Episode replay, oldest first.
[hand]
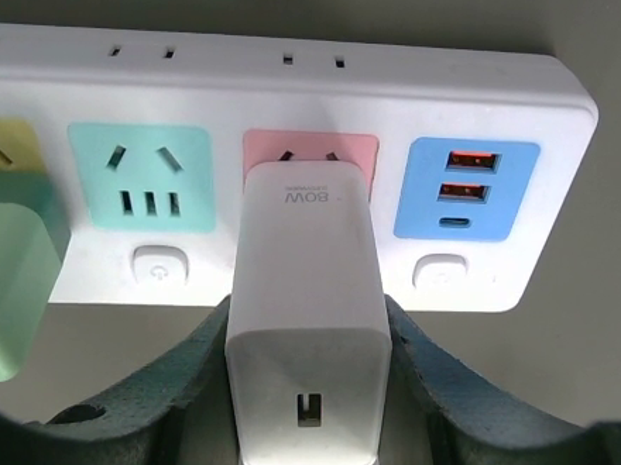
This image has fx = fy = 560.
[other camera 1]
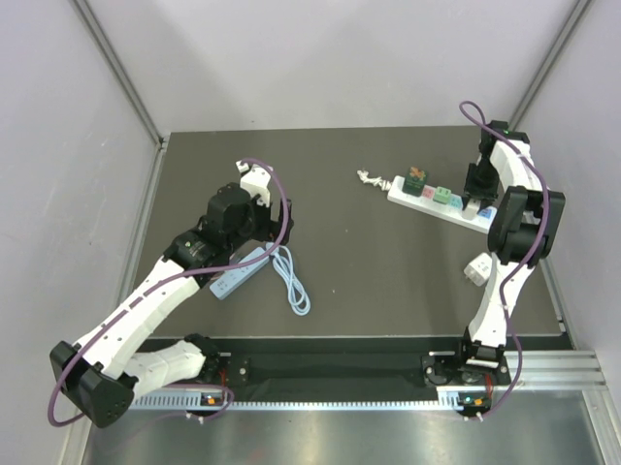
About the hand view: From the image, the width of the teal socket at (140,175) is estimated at 32 millimetres.
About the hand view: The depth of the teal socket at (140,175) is 132 millimetres.
